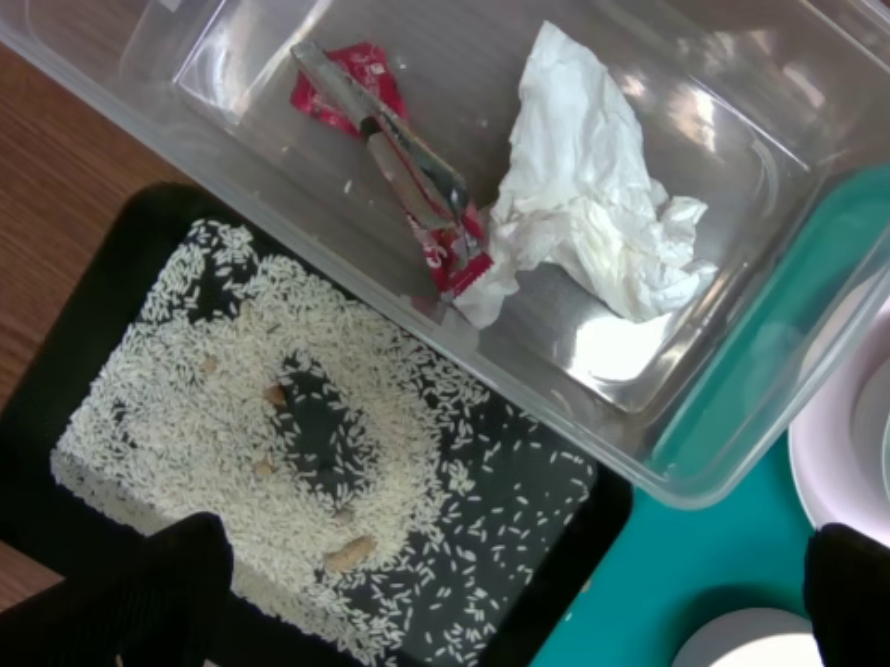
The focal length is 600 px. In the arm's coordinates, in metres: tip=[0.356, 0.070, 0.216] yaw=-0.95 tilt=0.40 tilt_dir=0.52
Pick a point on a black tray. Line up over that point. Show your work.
Black tray: at (26, 510)
Going straight down, the gripper lands at: (505, 410)
Offset right in the picture ≈ -0.249 m
Offset up in the picture ≈ -0.071 m
Picture right, in the arm's axes = (cos(yaw), sin(yaw)) = (cos(-0.95), sin(-0.95)) = (0.582, -0.813)
Picture up, in the arm's axes = (-sin(yaw), cos(yaw)) = (0.813, 0.582)
Move = offset right * picture right + offset up * picture up = -0.249 * (0.582, -0.813) + (-0.071) * (0.813, 0.582) = (-0.203, 0.161) m
Goal = tip + move = (0.356, 0.070) + (-0.203, 0.161) = (0.153, 0.231) m
Distance to move = sqrt((-0.203)^2 + 0.161^2) = 0.259 m
Lined up before the move (within 0.02 m)? 0.259 >= 0.02, so no
